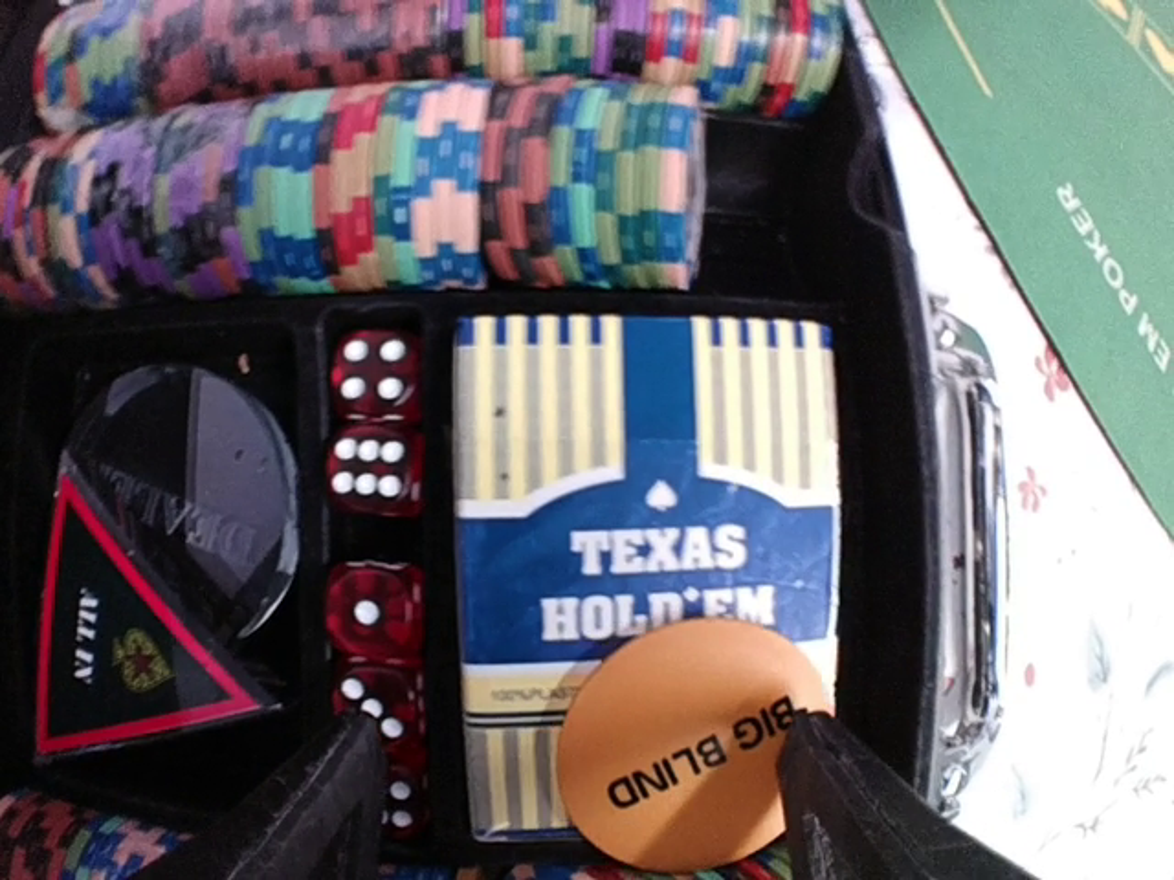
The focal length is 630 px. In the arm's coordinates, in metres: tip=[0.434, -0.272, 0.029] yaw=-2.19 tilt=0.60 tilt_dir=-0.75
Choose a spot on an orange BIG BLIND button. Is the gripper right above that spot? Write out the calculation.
Orange BIG BLIND button: at (674, 732)
Where the gripper would land: (584, 748)
Error right in the image ≈ 0.014 m
Error up in the image ≈ 0.003 m
Image right, in the arm's axes = (cos(yaw), sin(yaw)) = (cos(-2.19), sin(-2.19)) = (-0.580, -0.814)
Image up, in the arm's axes = (-sin(yaw), cos(yaw)) = (0.814, -0.580)
Move = error right × image right + error up × image up = 0.014 × (-0.580, -0.814) + 0.003 × (0.814, -0.580) = (-0.006, -0.013) m
Goal = tip + move = (0.434, -0.272) + (-0.006, -0.013) = (0.428, -0.285) m
Distance to move = √((-0.006)² + (-0.013)²) = 0.014 m
Lined up (within 0.02 m)? 0.014 < 0.02, so yes
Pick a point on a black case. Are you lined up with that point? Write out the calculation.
Black case: at (804, 239)
Where the gripper would land: (584, 748)
Error right in the image ≈ 0.049 m
Error up in the image ≈ 0.097 m
Image right, in the arm's axes = (cos(yaw), sin(yaw)) = (cos(-2.19), sin(-2.19)) = (-0.580, -0.814)
Image up, in the arm's axes = (-sin(yaw), cos(yaw)) = (0.814, -0.580)
Move = error right × image right + error up × image up = 0.049 × (-0.580, -0.814) + 0.097 × (0.814, -0.580) = (0.051, -0.096) m
Goal = tip + move = (0.434, -0.272) + (0.051, -0.096) = (0.485, -0.368) m
Distance to move = √(0.051² + (-0.096)²) = 0.109 m
Lined up (within 0.02 m)? 0.109 ≥ 0.02, so no
